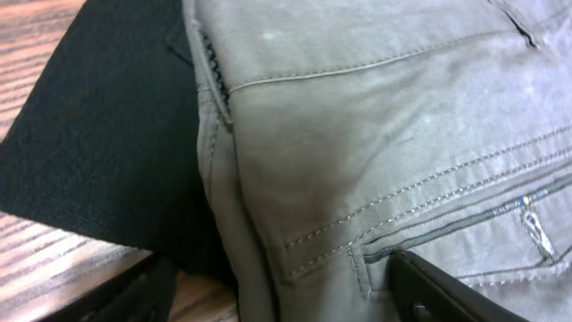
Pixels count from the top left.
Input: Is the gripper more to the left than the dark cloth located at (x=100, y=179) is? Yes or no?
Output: No
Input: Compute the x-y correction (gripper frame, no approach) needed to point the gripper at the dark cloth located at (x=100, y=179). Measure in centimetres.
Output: left: 6.1, then up: 2.5
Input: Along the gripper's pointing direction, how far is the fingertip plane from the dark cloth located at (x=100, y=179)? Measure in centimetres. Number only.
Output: 1.3
